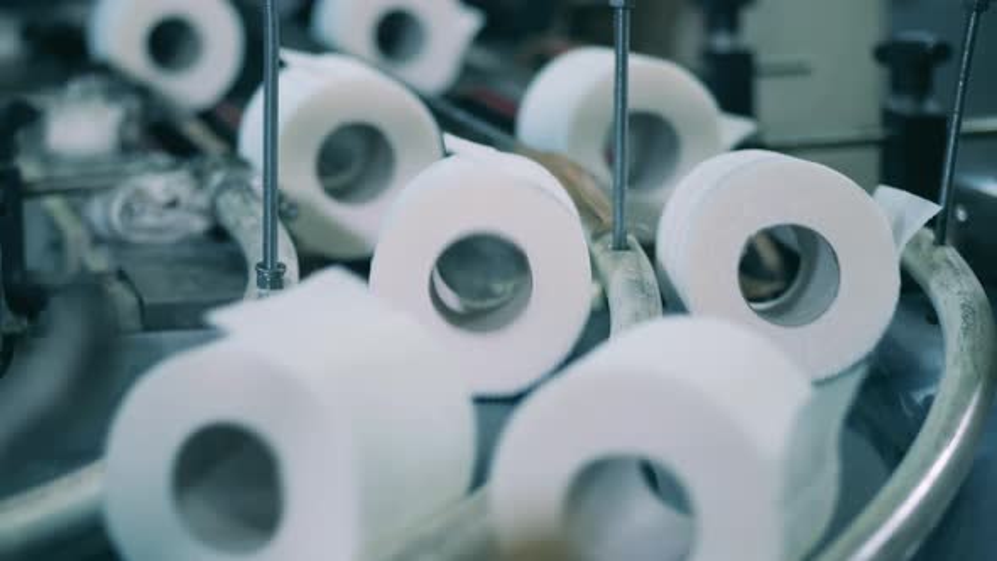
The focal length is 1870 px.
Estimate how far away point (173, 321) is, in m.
0.987
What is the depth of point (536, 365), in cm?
84.8
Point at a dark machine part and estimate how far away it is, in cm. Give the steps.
Position in the image: (913, 114)
Opposite edges: (913, 32), (915, 193)
Size in pixels = sqrt((915 - 913)^2 + (193 - 32)^2) = 161 px
Real size ≈ 10.0 cm
Depth = focal length * real size / size in pixels = 1870 * 10.0 / 161 = 116.1 cm
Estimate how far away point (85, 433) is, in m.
0.844
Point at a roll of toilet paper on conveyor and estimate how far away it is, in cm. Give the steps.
Position in the image: (820, 239)
Opposite edges: (664, 212), (898, 289)
Size in pixels = sqrt((898 - 664)^2 + (289 - 212)^2) = 246 px
Real size ≈ 11.0 cm
Depth = focal length * real size / size in pixels = 1870 * 11.0 / 246 = 83.6 cm
